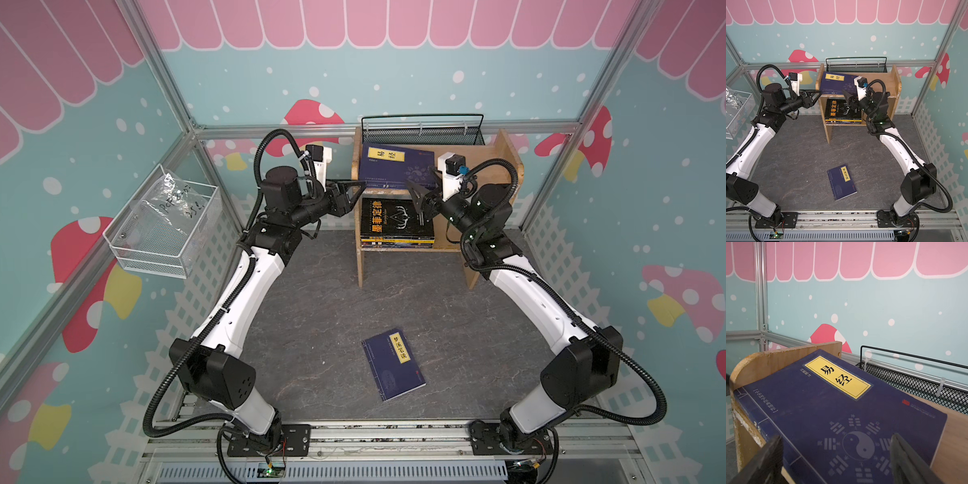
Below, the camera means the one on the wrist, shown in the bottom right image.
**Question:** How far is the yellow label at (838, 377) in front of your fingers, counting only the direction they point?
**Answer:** Along the tool axis, the yellow label at (838, 377) sits beyond the tool tip by 0.11 m.

